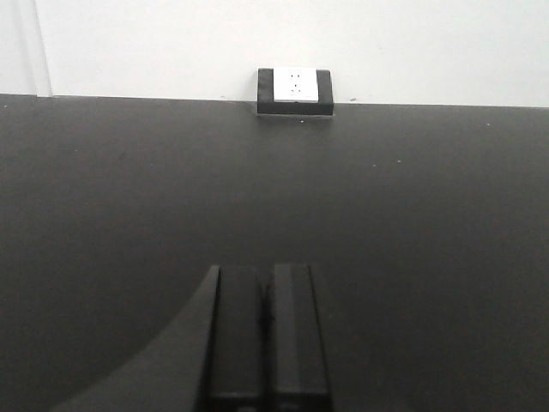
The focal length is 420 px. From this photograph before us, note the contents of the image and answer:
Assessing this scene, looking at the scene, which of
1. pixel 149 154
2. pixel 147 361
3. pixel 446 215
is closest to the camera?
pixel 147 361

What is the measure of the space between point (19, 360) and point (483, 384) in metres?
0.317

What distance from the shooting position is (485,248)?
43.2 centimetres

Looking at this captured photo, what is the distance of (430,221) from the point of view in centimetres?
47.6

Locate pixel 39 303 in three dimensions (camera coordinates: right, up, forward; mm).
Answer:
(-180, -93, 341)

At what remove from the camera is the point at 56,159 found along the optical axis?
1.944 feet

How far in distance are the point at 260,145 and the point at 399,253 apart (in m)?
0.311

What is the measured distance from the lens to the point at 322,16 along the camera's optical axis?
2.670 feet

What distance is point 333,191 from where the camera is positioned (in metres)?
0.532

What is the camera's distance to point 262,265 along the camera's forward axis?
0.394m

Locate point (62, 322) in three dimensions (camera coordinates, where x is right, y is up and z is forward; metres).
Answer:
(-0.154, -0.103, 0.325)

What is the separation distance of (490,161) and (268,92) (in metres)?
0.398

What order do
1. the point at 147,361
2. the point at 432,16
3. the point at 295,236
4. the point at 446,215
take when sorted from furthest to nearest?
the point at 432,16 > the point at 446,215 > the point at 295,236 > the point at 147,361

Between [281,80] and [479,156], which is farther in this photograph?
[281,80]

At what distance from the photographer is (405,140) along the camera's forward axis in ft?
2.311

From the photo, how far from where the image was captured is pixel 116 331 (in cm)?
31.8

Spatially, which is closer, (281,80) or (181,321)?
(181,321)

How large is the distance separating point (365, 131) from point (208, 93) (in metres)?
0.338

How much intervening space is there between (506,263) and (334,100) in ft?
1.805

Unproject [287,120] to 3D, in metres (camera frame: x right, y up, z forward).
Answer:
(0.043, 0.123, 0.777)

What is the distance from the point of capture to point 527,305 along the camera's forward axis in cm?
35.9

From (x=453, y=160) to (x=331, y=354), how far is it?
0.620m

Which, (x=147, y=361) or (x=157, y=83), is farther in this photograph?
(x=157, y=83)
